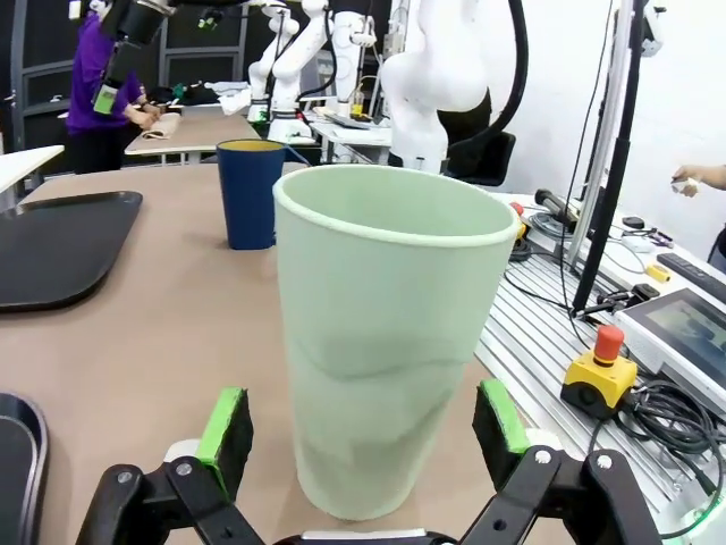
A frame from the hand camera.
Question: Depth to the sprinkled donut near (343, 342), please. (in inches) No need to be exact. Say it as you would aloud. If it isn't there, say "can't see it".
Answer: can't see it

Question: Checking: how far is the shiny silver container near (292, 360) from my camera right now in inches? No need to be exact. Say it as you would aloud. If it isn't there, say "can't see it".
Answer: can't see it

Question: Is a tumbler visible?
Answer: Yes.

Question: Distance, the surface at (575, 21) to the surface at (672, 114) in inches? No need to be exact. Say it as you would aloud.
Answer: Forty-one inches.

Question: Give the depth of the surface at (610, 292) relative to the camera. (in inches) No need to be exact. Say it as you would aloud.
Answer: Twenty-nine inches.

